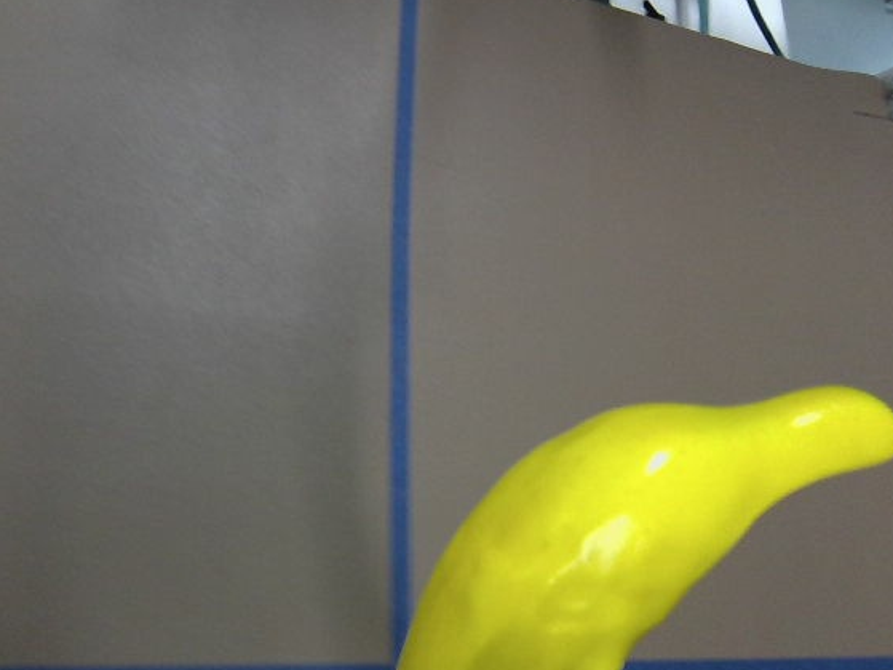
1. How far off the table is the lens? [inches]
13.4
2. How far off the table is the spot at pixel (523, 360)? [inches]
0.0
